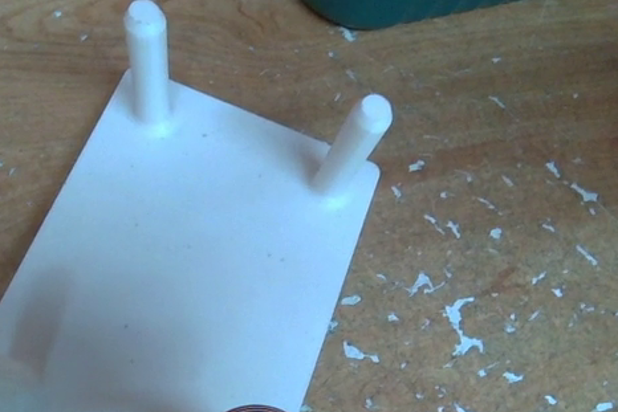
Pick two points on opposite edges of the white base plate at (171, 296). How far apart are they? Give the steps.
Real size ~ 11.9 cm
Edge pixels: (35, 238), (317, 353)
Apparent size = sqrt((317 - 35)**2 + (353 - 238)**2) = 305 px
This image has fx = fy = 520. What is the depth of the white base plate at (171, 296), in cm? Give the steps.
Depth = focal length * real size / apparent size = 520 * 11.9 / 305 = 20.3 cm
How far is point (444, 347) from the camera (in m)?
0.227
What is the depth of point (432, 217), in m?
0.243
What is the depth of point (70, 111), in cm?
23.2
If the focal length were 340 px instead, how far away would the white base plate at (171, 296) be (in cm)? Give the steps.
Depth = focal length * real size / apparent size = 340 * 11.9 / 305 = 13.3 cm
